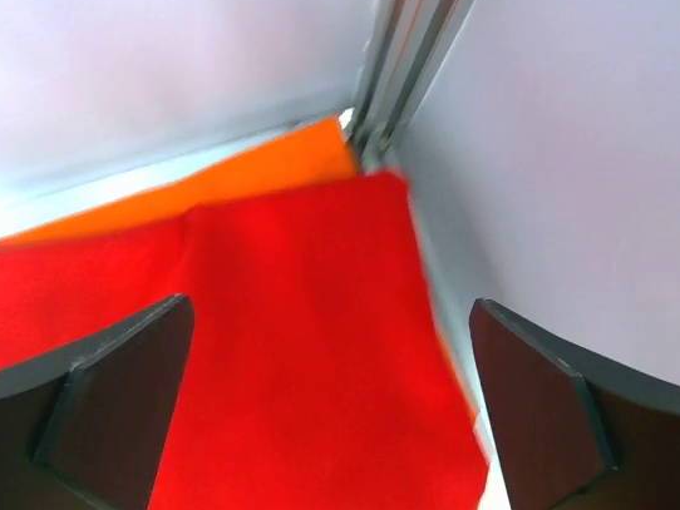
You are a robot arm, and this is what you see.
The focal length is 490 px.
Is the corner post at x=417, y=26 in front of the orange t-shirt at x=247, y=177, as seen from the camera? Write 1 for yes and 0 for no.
1
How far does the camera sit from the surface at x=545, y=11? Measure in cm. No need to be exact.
I'd estimate 17 cm.
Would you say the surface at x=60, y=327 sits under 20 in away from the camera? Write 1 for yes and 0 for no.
1
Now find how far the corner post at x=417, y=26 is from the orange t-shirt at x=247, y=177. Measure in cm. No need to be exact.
Estimated: 12 cm.
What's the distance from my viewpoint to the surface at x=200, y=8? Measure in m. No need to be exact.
Somewhere near 0.19 m.
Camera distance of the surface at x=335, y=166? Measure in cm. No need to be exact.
28 cm or so.
